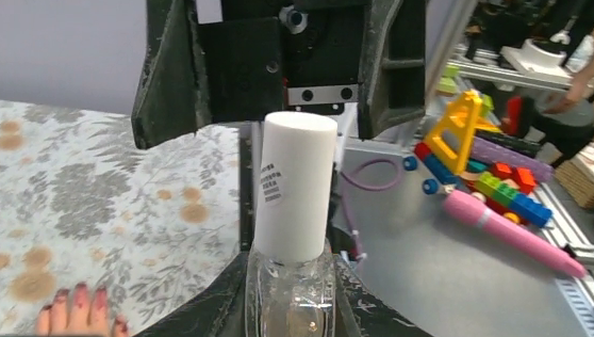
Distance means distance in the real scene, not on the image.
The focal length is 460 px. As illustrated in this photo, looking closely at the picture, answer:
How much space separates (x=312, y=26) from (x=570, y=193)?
263.6 centimetres

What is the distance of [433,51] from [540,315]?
1.461 feet

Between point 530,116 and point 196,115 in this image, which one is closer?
point 196,115

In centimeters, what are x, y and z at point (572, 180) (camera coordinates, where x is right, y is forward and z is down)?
(146.1, 241.3, 6.6)

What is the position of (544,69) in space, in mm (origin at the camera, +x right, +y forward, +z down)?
(692, 1296, -273)

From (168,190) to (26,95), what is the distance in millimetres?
340

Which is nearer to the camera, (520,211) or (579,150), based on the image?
(520,211)

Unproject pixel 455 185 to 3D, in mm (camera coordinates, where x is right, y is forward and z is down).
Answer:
(273, 789, 29)

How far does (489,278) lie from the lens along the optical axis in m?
0.668

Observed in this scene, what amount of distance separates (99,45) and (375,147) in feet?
1.680

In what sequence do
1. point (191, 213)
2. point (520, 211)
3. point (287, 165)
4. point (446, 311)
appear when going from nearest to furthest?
point (287, 165), point (446, 311), point (191, 213), point (520, 211)

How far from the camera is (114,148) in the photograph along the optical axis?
724mm

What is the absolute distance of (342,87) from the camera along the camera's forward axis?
9.26 inches

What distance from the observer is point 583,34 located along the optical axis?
1326 millimetres

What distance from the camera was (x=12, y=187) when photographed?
614 millimetres

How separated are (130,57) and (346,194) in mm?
426

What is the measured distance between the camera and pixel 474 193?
78.3cm

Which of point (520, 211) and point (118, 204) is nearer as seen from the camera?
point (118, 204)

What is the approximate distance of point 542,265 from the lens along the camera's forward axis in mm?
719

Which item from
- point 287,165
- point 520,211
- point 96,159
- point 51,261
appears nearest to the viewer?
point 287,165

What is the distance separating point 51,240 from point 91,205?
0.075 m

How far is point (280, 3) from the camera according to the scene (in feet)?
0.794

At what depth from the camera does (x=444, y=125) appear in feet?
2.587
